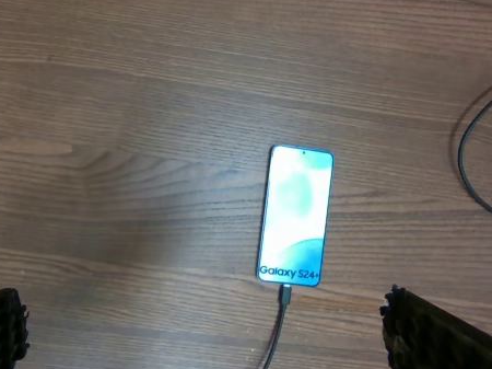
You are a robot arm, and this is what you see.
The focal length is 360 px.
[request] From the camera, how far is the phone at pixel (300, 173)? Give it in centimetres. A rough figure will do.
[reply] 41 centimetres
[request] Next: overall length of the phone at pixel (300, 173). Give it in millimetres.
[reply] 156 millimetres
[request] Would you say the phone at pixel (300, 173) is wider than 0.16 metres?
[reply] no
